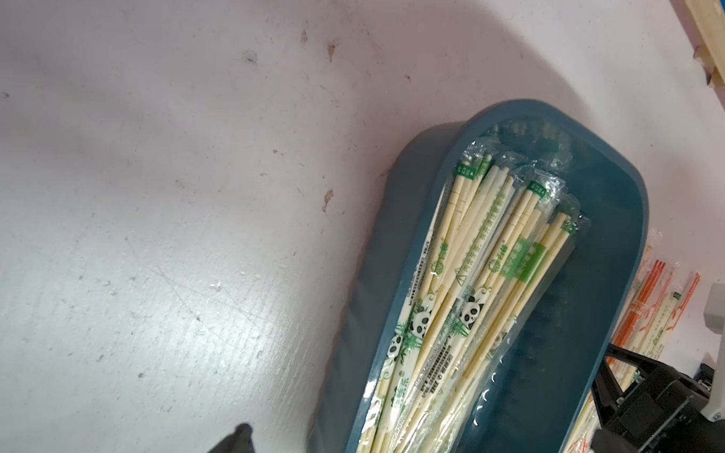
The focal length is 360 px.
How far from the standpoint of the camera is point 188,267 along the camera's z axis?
0.547ft

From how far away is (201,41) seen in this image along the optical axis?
15.1 centimetres

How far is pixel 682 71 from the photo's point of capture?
263 millimetres

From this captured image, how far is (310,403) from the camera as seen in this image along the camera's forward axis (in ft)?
0.674

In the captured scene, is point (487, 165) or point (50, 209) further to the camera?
point (487, 165)

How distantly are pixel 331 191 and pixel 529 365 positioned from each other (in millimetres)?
189

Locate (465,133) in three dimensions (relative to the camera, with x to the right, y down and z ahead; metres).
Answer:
(0.038, -0.032, 0.128)

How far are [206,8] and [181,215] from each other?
75 millimetres

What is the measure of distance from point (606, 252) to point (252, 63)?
0.220m

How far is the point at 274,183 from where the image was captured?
171mm

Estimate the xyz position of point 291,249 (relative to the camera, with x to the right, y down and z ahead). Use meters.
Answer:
(-0.033, 0.011, 0.181)

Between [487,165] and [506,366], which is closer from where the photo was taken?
[487,165]

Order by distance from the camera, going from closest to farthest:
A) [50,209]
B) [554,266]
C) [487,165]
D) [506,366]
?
[50,209] < [487,165] < [554,266] < [506,366]

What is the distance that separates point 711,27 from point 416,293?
10.08 inches

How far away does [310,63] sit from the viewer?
16.5cm

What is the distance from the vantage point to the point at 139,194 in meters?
0.155

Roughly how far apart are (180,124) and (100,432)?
13.1cm

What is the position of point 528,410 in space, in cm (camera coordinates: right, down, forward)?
(12.2, 12.6, 23.5)

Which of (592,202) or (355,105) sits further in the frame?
(592,202)

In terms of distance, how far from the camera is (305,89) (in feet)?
0.548

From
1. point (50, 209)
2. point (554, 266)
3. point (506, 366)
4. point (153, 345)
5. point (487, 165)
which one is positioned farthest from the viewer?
point (506, 366)

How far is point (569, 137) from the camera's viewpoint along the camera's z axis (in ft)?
0.500

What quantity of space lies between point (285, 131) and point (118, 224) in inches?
2.87
